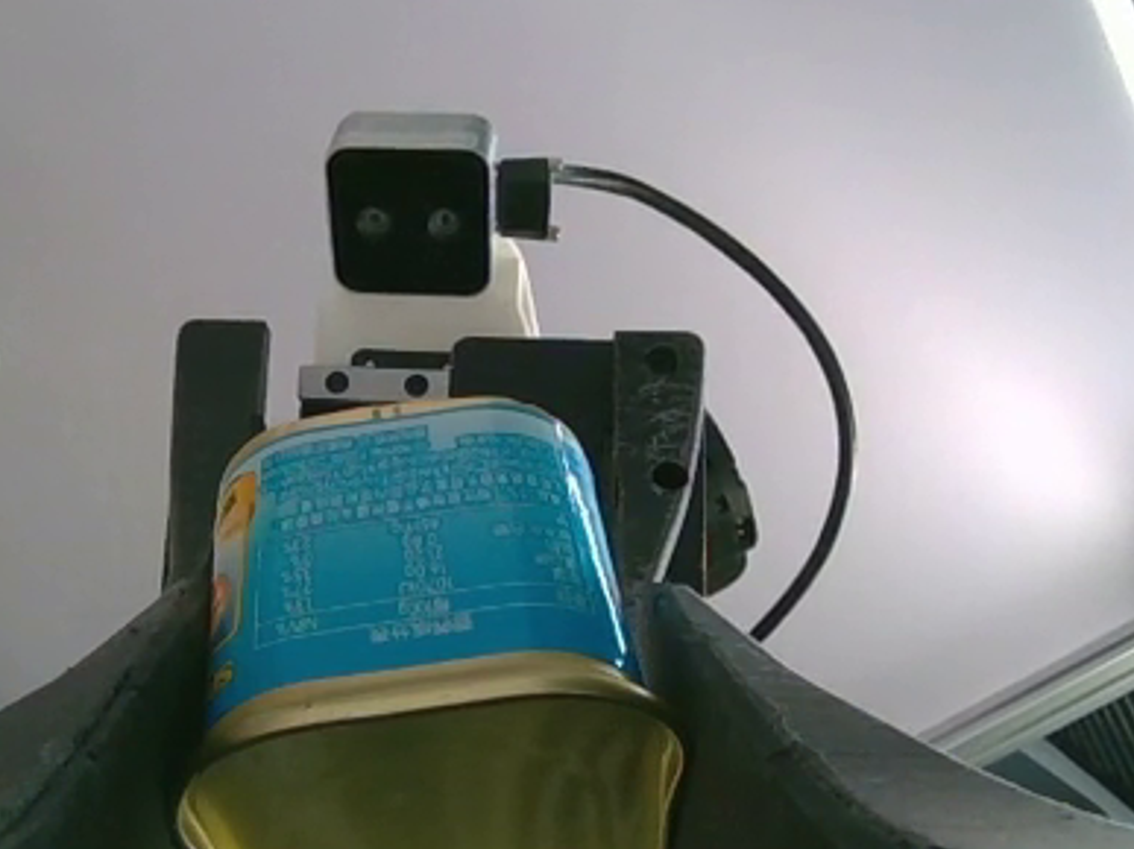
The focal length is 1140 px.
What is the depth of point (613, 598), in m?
0.13
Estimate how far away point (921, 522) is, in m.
0.82
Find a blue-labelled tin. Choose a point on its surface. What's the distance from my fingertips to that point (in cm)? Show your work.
Where the fingertips would meet: at (434, 616), depth ≈ 14.9 cm
Blue-labelled tin: at (399, 537), depth ≈ 12.8 cm
Forward = object depth - fingertip depth = 12.8 - 14.9 = -2.1 cm
Right of the fingertips ≈ -0.4 cm
Down from the fingertips ≈ -1.1 cm
Distance = √(forward² + right² + down²) = √((-2.1)² + (-0.4)² + (-1.1)²) = 2.4 cm
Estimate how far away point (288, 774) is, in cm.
11.7
